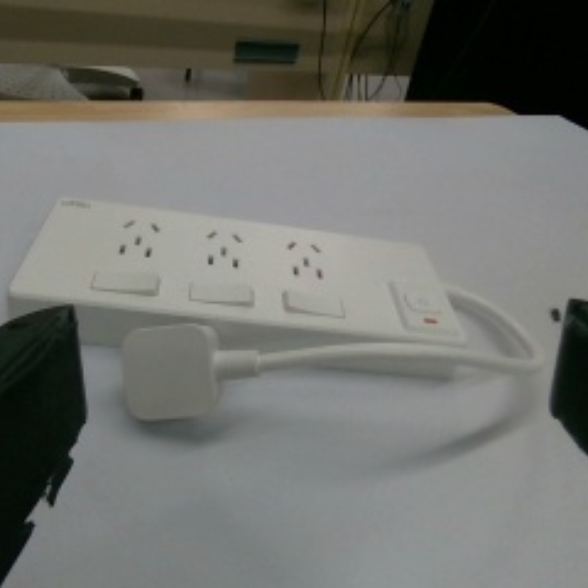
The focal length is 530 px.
<question>Can you estimate how wide the plug @ (177,366) actually is?
A) 6.3 cm
B) 3.5 cm</question>
<answer>B</answer>
<question>Work out how long the plug @ (177,366) is.
A) 9.3 cm
B) 5.2 cm</question>
<answer>B</answer>
<question>The plug @ (177,366) or the white power strip @ (292,287): which one is farther away from the camera?
A) the plug
B) the white power strip</question>
<answer>B</answer>
